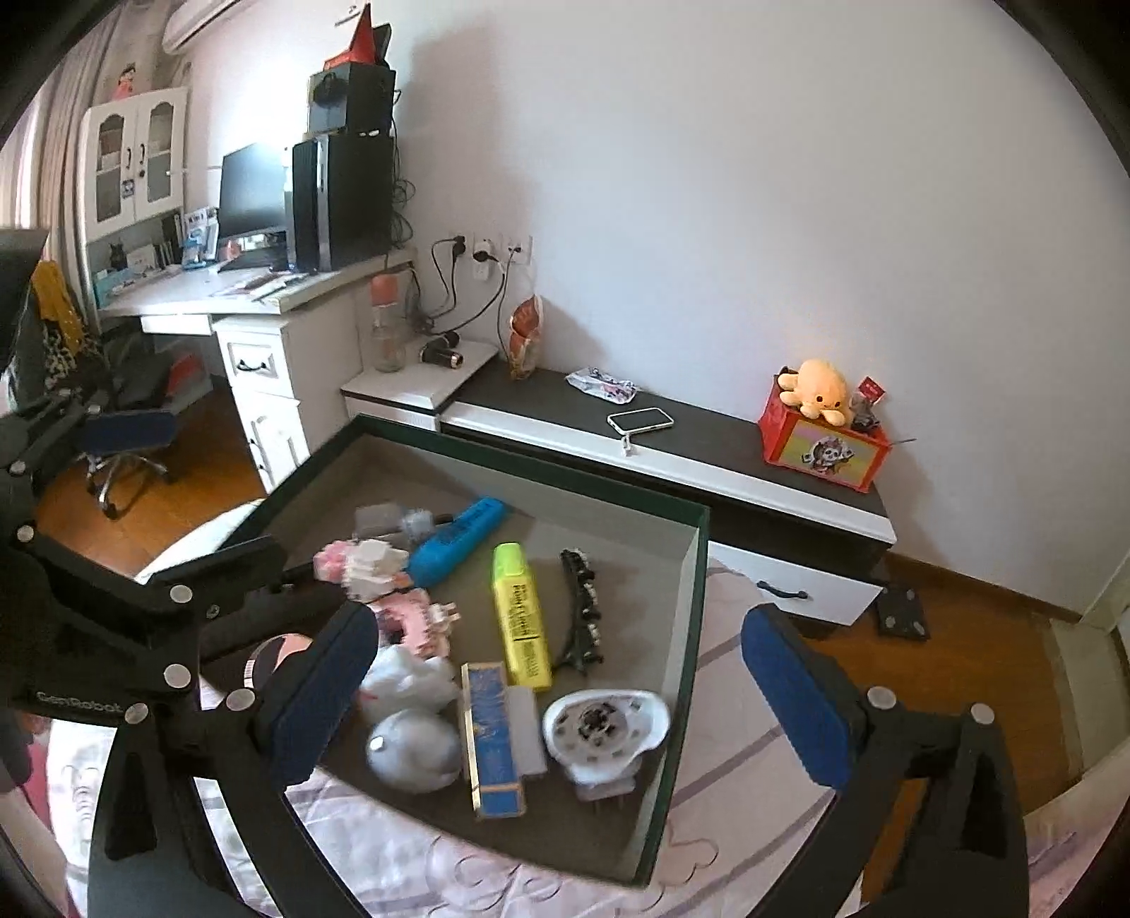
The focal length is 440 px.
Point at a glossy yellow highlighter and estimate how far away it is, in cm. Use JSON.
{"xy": [521, 626], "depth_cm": 24.1}
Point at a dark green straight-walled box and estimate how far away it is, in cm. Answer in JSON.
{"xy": [696, 601], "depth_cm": 22.9}
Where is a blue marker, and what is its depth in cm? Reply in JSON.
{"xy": [456, 541], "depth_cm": 28.3}
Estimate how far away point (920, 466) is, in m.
1.022
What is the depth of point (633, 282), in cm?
102.3
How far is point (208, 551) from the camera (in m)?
0.259
